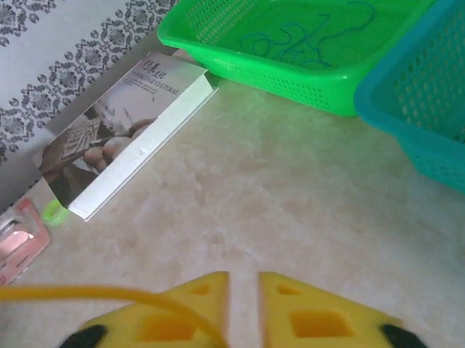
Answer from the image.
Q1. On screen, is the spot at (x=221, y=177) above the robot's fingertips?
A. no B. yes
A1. B

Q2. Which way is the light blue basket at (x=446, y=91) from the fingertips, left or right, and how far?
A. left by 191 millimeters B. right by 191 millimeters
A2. B

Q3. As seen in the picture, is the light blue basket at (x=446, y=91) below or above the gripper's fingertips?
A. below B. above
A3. B

